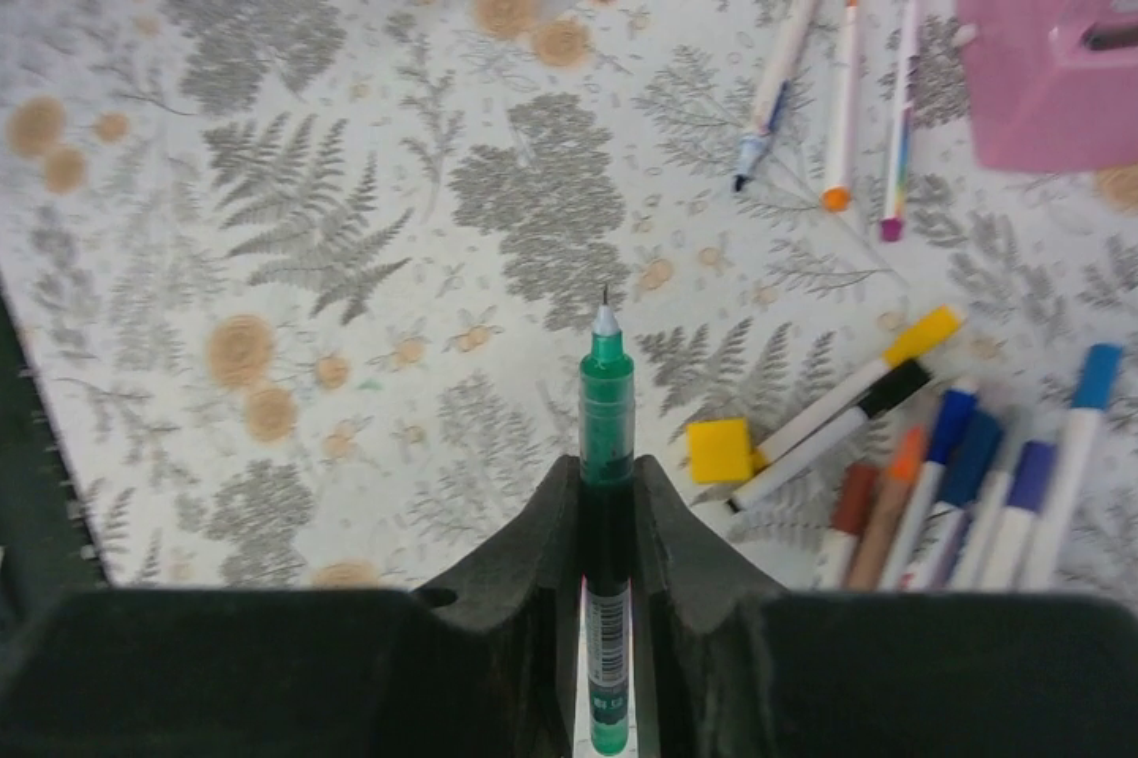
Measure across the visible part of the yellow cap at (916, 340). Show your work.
True size ~ 3.9 cm
Opposite edges: (885, 361), (960, 311)
Apparent size = sqrt((960 - 885)**2 + (361 - 311)**2) = 90 px
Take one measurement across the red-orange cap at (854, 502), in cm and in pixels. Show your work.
True size ~ 3.1 cm
Opposite edges: (845, 532), (866, 463)
Apparent size = sqrt((866 - 845)**2 + (532 - 463)**2) = 72 px
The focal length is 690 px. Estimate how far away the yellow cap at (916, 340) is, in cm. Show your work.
Depth = focal length * true size / apparent size = 690 * 3.9 / 90 = 29.9 cm
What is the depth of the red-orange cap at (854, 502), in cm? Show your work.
Depth = focal length * true size / apparent size = 690 * 3.1 / 72 = 29.7 cm
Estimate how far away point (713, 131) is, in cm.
34.2
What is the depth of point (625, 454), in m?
0.122
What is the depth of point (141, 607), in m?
0.034
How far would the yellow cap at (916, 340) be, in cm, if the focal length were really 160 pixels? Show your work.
Depth = focal length * true size / apparent size = 160 * 3.9 / 90 = 6.9 cm
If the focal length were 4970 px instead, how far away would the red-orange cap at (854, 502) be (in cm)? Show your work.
Depth = focal length * true size / apparent size = 4970 * 3.1 / 72 = 214.0 cm
